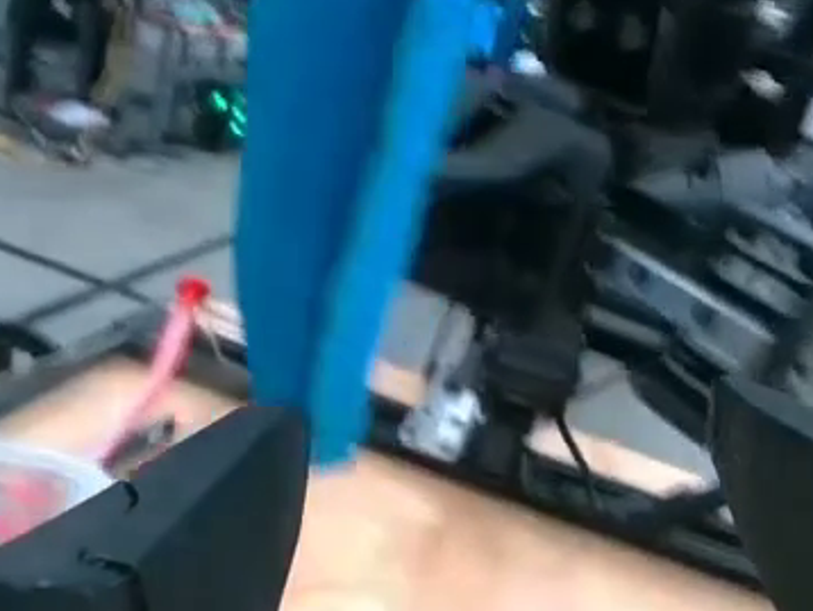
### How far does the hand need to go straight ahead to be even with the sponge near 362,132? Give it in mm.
14

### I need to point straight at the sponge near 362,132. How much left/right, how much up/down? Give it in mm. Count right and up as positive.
-21, 38

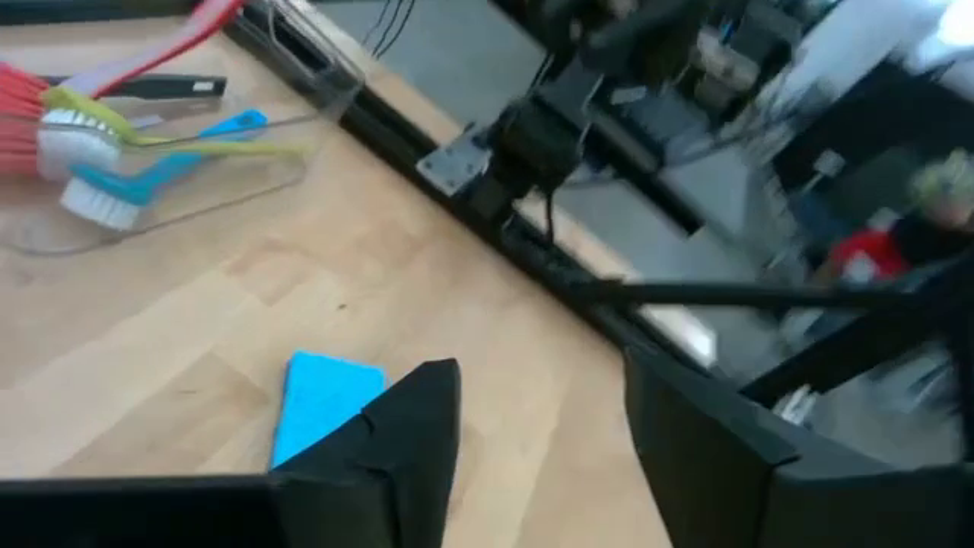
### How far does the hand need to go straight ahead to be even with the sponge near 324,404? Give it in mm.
163

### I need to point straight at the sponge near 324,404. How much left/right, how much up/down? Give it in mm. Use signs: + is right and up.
-114, -121

